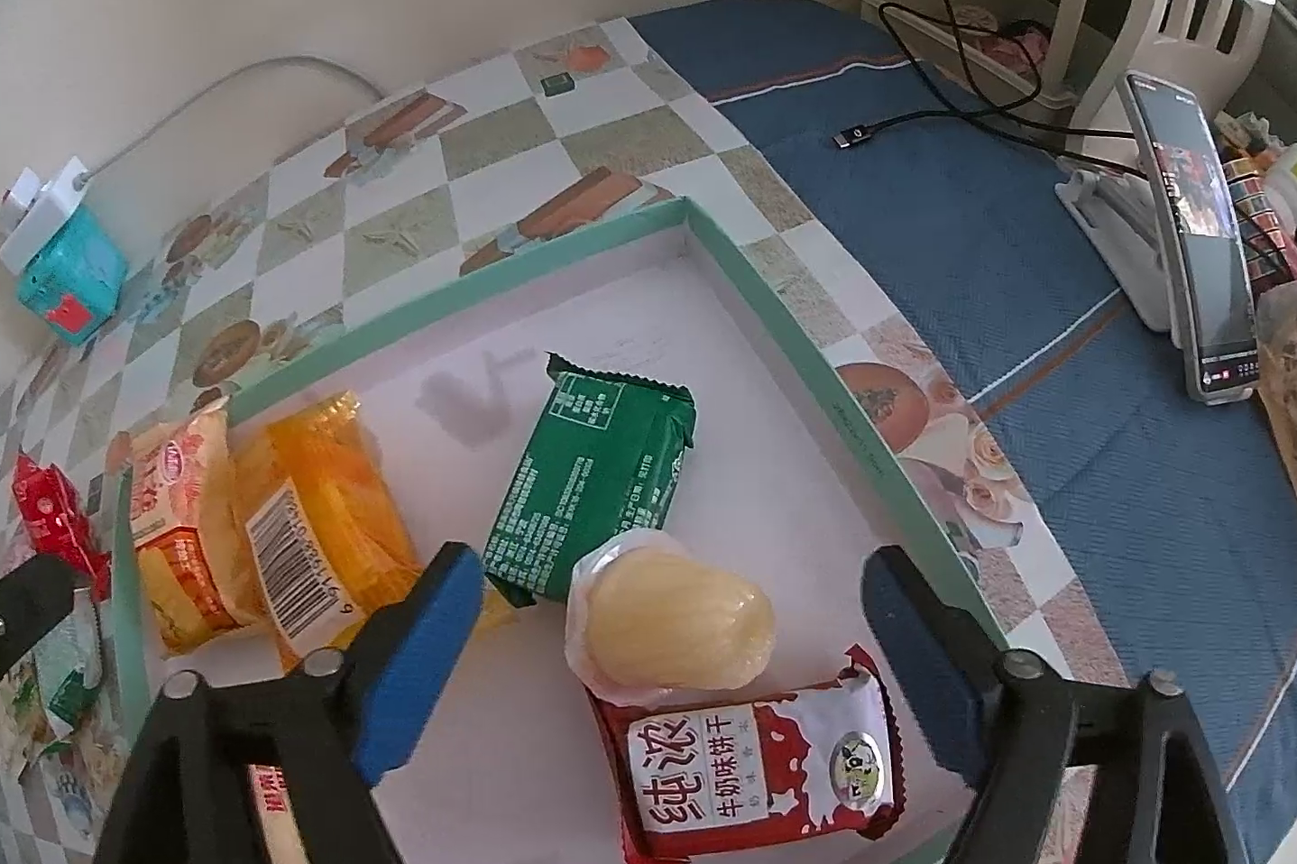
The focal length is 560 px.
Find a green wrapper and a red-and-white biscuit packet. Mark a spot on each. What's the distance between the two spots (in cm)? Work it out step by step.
Green wrapper: pixel (600, 466), depth ≈ 15.5 cm
Red-and-white biscuit packet: pixel (804, 763), depth ≈ 11.0 cm
Gap across the image ≈ 8.6 cm
Depth gap = 15.5 - 11.0 = 4.5 cm
Straight-line distance = sqrt(gap across the image^2 + depth gap^2) = sqrt(8.6^2 + 4.5^2) = 9.7 cm
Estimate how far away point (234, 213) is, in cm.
30.0
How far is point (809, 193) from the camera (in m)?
0.249
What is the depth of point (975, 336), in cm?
20.2
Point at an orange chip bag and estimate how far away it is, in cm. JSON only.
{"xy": [218, 596], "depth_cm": 13.7}
